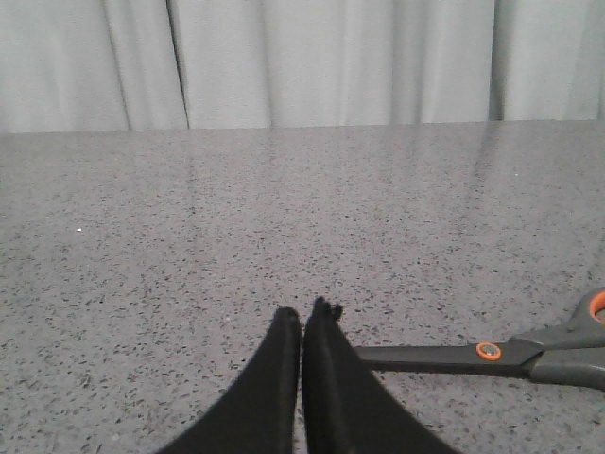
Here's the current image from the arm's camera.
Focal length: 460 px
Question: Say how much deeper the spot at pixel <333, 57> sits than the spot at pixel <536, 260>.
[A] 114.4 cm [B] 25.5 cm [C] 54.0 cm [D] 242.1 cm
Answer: [B] 25.5 cm

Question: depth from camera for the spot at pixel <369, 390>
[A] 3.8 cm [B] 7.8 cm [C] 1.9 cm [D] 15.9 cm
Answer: [B] 7.8 cm

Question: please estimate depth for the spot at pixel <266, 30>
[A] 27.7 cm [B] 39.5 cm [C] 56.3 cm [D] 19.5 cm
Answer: [C] 56.3 cm

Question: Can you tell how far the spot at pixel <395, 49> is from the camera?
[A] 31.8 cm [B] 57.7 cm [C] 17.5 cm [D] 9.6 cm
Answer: [B] 57.7 cm

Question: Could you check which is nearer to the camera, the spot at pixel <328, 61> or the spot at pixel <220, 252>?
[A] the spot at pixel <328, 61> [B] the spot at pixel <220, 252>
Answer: [B] the spot at pixel <220, 252>

